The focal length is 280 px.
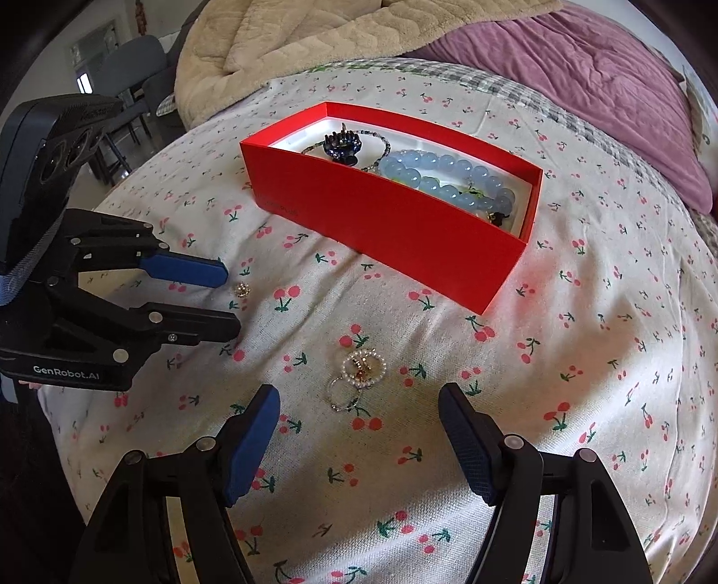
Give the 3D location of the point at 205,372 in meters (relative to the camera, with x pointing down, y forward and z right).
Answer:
(0.029, 0.127, -0.081)

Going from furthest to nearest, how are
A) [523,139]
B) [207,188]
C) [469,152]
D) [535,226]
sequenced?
[523,139]
[207,188]
[535,226]
[469,152]

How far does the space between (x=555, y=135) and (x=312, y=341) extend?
0.362 m

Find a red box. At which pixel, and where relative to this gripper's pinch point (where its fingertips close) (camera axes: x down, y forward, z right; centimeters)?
(395, 234), offset (-7.8, 0.5, 1.7)

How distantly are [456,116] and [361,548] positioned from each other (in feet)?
1.310

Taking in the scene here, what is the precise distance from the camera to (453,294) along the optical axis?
0.140 metres

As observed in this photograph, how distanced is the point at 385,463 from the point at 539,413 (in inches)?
2.79

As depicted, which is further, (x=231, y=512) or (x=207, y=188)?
(x=207, y=188)

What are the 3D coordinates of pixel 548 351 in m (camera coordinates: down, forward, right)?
(0.019, 0.122, 0.100)

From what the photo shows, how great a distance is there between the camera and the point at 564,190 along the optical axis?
0.610 ft

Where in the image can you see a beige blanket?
(313,40)

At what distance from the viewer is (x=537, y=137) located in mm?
229

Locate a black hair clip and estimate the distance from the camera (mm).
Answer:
[343,143], 147 mm

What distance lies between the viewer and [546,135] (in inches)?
8.83

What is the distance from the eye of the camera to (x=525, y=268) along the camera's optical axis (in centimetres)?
15.7

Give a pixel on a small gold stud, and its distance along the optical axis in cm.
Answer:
(242, 289), 15.5 cm

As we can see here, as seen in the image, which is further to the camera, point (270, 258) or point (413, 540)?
point (270, 258)

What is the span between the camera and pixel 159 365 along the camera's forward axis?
0.129 meters

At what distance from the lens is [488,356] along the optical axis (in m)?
0.125

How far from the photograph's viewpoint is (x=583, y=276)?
0.146 metres

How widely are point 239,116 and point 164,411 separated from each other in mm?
477
